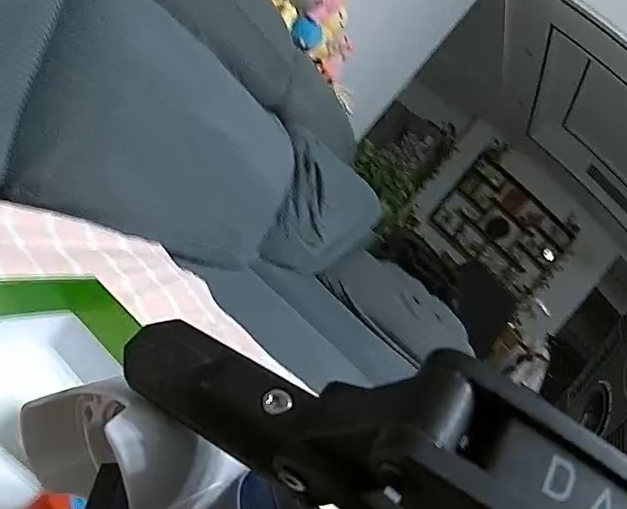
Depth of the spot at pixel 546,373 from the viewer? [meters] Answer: 3.511 meters
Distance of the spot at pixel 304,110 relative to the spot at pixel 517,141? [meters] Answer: 4.049 meters
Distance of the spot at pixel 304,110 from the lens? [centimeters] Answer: 136.3 centimeters
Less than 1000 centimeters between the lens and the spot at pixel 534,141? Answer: Yes
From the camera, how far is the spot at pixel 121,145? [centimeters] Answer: 64.1 centimeters
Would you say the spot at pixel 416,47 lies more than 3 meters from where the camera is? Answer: No
